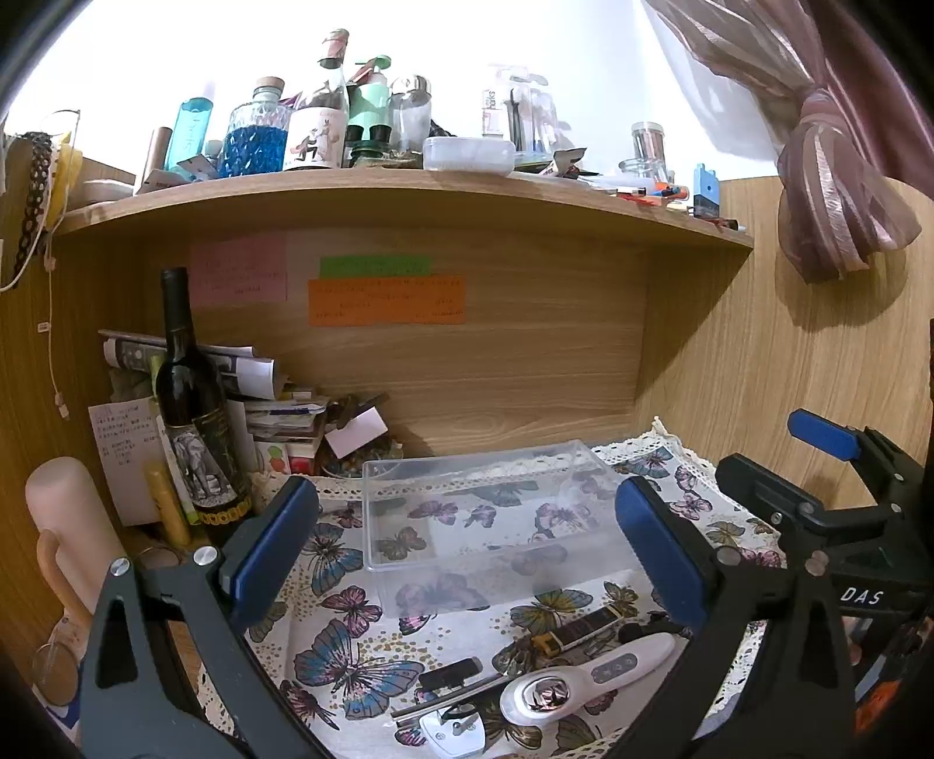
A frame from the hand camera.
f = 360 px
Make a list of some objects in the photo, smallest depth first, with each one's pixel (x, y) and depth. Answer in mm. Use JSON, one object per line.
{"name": "clear glass bottle", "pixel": [255, 139], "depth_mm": 205}
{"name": "white plastic container", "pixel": [493, 156], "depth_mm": 208}
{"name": "clear glass bottle", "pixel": [318, 125], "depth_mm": 213}
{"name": "dark wine bottle", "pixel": [190, 393], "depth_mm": 243}
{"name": "clear glass bottle", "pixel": [410, 104], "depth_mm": 291}
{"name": "clear plastic box", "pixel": [442, 535], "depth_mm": 360}
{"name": "green sticky note", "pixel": [384, 265], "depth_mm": 436}
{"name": "orange sticky note", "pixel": [431, 299], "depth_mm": 465}

